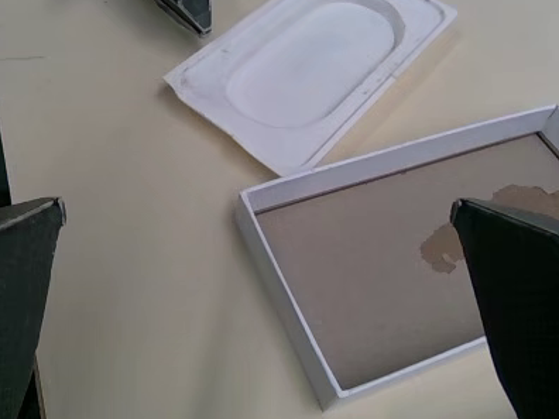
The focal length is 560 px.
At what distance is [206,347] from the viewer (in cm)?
21.8

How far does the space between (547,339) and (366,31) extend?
0.29 m

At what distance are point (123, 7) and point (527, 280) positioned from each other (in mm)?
315

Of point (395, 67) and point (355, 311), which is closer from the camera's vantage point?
point (355, 311)

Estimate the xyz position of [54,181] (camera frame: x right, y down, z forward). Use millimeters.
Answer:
(-106, -13, 254)

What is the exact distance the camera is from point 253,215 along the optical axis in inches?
9.44

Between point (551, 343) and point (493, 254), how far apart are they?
1.9 cm

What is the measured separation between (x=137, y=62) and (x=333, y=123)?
11.6cm

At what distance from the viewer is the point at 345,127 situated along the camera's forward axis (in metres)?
0.29

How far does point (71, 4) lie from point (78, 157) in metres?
0.12

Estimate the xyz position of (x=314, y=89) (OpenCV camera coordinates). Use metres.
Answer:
(0.019, -0.066, 0.307)

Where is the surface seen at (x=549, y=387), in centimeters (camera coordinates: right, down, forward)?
(3.5, 2.3, 7.6)

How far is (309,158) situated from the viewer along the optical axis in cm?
27.8

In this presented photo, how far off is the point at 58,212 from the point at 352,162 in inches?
7.16

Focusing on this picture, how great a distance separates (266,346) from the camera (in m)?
0.22

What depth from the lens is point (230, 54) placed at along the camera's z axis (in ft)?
0.99

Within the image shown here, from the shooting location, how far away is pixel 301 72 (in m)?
0.31

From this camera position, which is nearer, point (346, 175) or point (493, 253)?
point (493, 253)

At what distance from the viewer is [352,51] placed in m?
0.33

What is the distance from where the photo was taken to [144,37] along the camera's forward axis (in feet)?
1.06

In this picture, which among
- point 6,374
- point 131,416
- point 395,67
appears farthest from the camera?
point 395,67

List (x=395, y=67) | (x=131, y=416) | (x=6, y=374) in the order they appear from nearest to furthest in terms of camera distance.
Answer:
(x=6, y=374)
(x=131, y=416)
(x=395, y=67)

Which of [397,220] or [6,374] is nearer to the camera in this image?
[6,374]
